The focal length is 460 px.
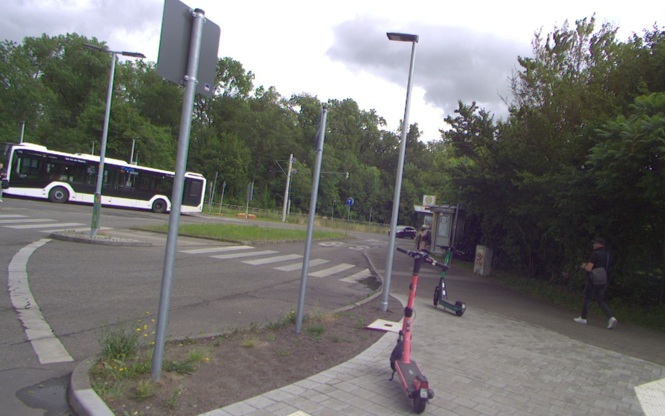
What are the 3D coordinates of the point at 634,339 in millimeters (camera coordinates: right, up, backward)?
(5564, -2329, -7831)

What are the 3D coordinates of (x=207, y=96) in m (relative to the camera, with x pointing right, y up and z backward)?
(-1.03, 0.90, -4.02)

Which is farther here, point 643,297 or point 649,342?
point 643,297

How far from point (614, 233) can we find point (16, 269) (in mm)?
13851

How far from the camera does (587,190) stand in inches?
447

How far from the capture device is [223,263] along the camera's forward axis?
516 inches

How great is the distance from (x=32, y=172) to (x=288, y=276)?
73.0 ft

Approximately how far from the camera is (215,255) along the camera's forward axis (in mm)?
14521

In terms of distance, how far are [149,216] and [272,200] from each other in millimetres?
46251

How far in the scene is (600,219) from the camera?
36.0ft

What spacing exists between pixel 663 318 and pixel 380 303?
7.06 m

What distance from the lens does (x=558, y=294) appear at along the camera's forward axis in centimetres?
1364

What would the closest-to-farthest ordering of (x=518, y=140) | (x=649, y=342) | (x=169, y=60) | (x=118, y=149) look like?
(x=169, y=60) → (x=649, y=342) → (x=518, y=140) → (x=118, y=149)

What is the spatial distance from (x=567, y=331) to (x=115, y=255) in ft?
34.2

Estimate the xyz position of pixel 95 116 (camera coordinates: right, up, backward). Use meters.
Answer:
(-25.66, 9.51, -53.28)

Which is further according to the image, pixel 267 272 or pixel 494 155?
pixel 494 155

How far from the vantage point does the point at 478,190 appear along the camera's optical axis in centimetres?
1853

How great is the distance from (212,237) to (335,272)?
6314 millimetres

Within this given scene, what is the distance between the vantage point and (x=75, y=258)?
34.6 feet

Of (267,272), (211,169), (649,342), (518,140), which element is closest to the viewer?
(649,342)

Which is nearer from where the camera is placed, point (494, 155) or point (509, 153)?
point (509, 153)

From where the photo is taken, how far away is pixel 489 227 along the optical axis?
20.4 m

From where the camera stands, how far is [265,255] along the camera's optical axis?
16396mm
